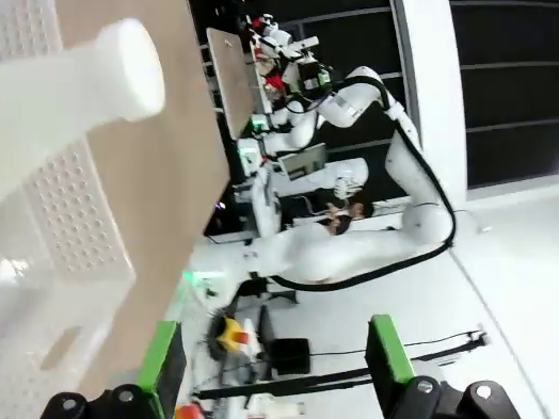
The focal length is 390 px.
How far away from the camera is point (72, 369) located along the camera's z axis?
212mm

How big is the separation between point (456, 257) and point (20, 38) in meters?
4.086

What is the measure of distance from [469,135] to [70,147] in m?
4.853

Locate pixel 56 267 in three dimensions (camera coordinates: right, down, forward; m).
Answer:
(-0.202, 0.050, 0.307)

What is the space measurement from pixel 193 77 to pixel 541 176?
5.243m

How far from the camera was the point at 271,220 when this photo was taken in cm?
249.8

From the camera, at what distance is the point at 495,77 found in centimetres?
397.2

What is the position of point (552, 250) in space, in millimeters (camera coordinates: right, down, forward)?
(2816, 388, 3285)

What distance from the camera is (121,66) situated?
0.161 meters

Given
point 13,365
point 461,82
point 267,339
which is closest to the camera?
point 13,365

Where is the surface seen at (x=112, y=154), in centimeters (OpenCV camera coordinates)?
(-21.3, -7.2, 46.1)

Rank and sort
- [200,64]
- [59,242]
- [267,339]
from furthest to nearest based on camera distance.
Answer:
[267,339]
[200,64]
[59,242]

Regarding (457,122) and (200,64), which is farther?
(457,122)

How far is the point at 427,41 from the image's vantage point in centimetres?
384.4

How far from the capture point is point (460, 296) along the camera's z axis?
321.4 cm

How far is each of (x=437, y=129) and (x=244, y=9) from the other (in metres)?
2.616

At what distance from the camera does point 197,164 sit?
829 millimetres

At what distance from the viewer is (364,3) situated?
397.7cm

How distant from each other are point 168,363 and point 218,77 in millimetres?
1843

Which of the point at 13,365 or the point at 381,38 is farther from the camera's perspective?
the point at 381,38

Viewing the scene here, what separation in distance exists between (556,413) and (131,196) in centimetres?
277.9

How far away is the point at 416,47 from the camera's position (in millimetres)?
3884
